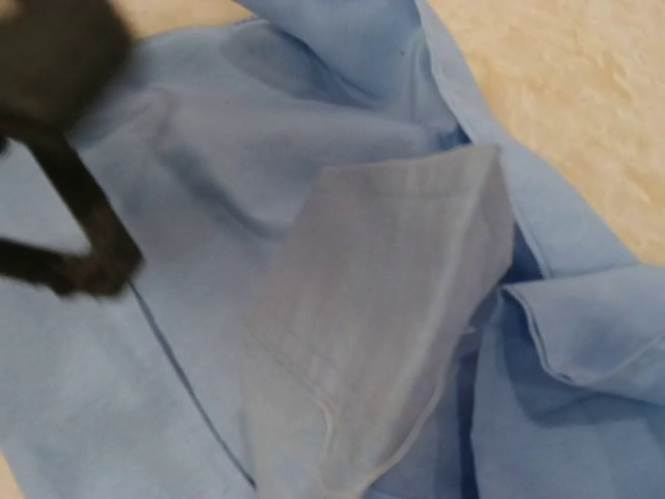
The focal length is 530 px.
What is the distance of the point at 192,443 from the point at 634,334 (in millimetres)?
183

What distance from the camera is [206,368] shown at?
21.9cm

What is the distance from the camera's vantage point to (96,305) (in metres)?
0.228

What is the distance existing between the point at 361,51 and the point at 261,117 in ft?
0.210

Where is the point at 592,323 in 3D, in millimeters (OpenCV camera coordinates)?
(101, 28, 189)

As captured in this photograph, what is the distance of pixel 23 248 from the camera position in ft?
0.424

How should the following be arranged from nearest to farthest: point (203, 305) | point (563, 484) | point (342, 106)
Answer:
point (563, 484)
point (203, 305)
point (342, 106)

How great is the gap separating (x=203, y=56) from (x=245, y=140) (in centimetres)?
8.2

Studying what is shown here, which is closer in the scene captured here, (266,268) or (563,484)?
(563,484)

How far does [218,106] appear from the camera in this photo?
11.13 inches

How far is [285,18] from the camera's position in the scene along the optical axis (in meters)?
0.267

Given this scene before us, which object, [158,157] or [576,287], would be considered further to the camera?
[158,157]

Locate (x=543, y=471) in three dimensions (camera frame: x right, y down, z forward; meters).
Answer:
(0.081, 0.083, 0.182)

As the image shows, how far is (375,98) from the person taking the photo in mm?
285

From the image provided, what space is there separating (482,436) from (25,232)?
0.232 metres

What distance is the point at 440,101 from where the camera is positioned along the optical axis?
249 millimetres

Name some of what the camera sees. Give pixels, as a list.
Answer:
- cuff [384, 312]

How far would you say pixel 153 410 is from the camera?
0.209 m
